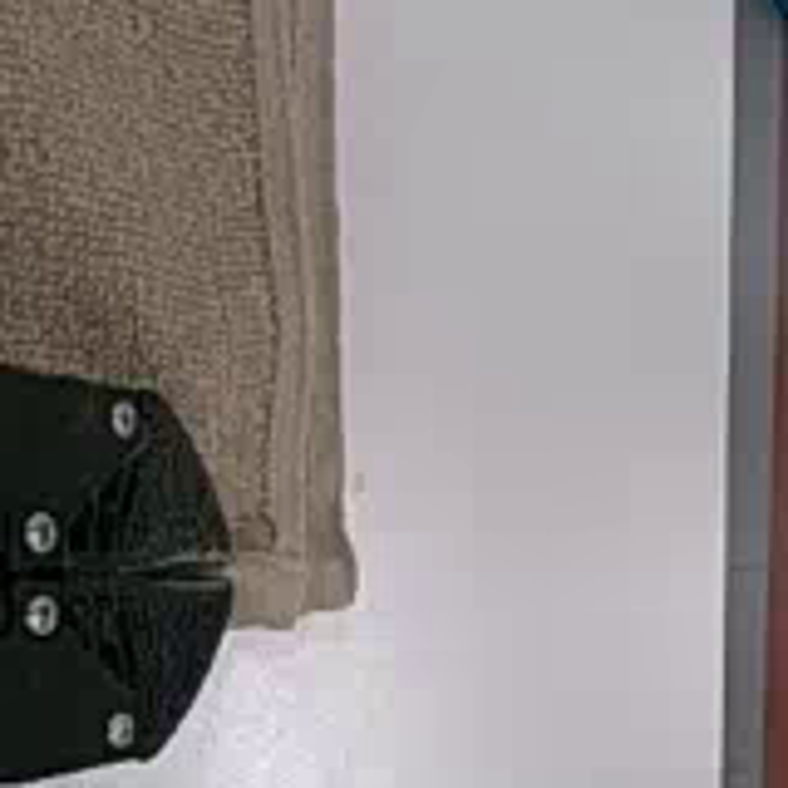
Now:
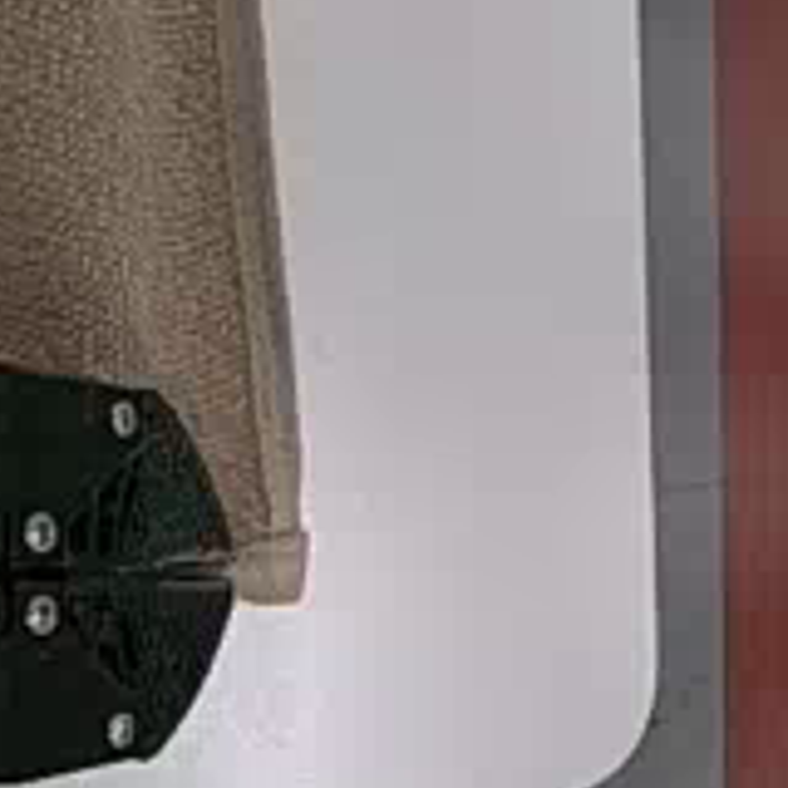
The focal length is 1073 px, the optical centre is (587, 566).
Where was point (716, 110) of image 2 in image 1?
[778, 187]
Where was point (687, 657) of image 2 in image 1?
[725, 738]
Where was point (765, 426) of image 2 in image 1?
out of view
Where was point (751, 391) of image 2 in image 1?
out of view
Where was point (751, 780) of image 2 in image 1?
out of view
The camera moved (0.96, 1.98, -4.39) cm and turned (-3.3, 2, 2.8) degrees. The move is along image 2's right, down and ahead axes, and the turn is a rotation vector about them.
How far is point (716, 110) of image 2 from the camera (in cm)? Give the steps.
In image 1: (778, 187)
Lens distortion: small
With the camera's turn undone = (778, 187) rotated by (3.3, -2, -2.8) degrees = (723, 110)
Disparity in x = 723 − 716 = 7 px, too small to triangulate
Depth by eye ≈ 201.7 cm
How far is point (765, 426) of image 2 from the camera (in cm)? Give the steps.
In image 1: out of view, so can't triangulate
Depth by eye ≈ 227.1 cm
